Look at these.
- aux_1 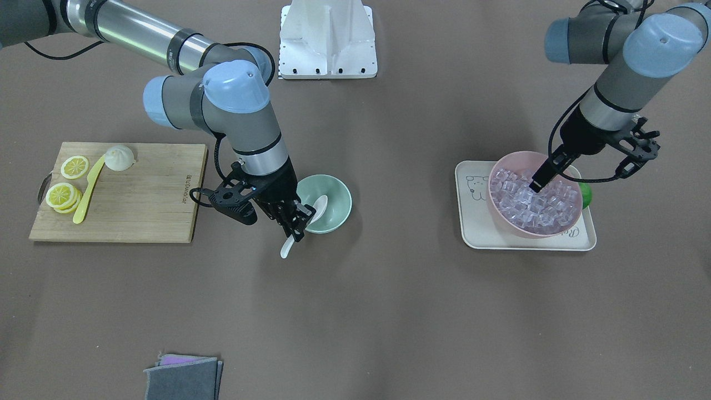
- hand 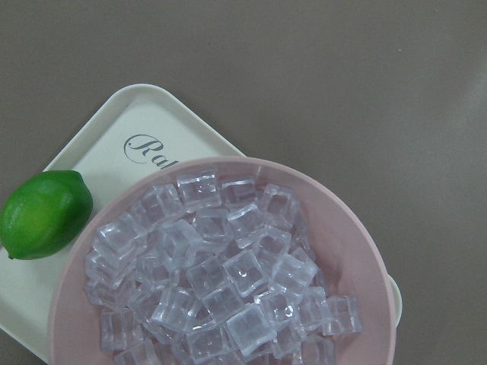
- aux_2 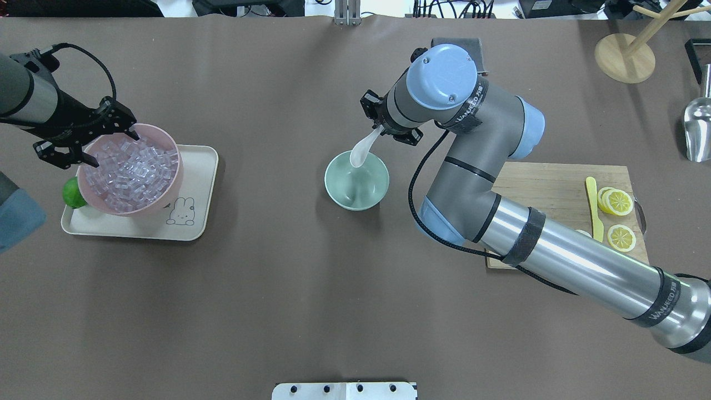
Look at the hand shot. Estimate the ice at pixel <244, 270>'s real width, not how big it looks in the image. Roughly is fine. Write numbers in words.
Twenty millimetres

